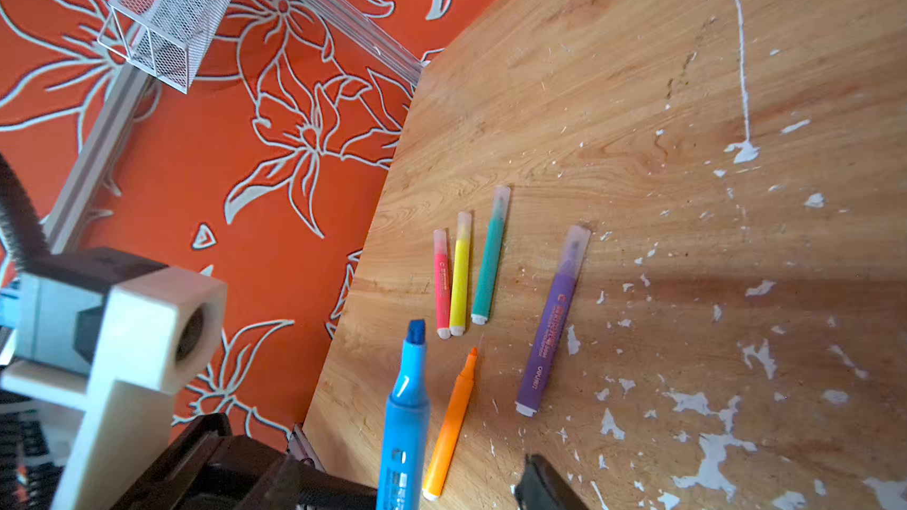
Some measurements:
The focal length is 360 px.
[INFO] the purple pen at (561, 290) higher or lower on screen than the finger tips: higher
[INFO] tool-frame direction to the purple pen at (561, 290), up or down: down
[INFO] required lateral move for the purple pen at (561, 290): right
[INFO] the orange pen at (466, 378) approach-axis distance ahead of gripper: 17.8 cm
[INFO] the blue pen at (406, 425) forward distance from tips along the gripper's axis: 2.1 cm
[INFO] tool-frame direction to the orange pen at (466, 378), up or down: down
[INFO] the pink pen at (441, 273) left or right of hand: right
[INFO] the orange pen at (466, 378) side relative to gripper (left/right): right
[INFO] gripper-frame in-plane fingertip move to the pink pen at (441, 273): right: 3.9 cm and down: 9.6 cm
